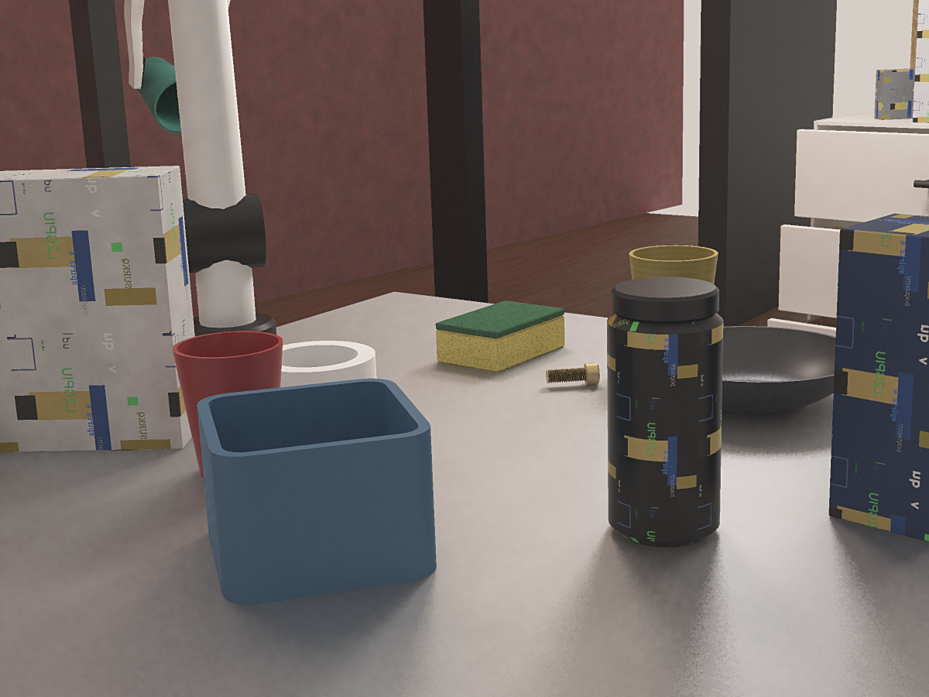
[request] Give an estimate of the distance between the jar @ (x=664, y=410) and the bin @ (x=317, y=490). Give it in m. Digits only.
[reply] 0.201
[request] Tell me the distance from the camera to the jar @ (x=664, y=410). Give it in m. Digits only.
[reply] 0.732
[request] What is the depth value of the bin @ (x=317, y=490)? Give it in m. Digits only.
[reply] 0.697
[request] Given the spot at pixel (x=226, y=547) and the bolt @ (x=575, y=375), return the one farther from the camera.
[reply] bolt @ (x=575, y=375)
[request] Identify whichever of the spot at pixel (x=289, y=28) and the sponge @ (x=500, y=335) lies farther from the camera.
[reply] spot at pixel (x=289, y=28)
